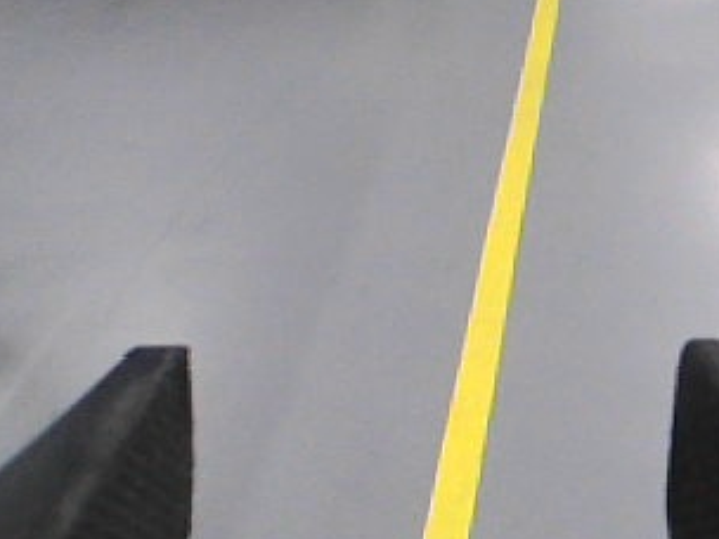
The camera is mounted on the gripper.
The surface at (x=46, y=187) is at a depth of 225cm.
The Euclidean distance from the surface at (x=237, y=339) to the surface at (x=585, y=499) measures 60cm.
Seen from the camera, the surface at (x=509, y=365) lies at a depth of 174cm.
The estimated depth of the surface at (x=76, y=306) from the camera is 193cm.
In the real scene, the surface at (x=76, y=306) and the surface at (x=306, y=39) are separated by 108cm, point to point.
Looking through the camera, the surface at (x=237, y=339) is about 183cm away.
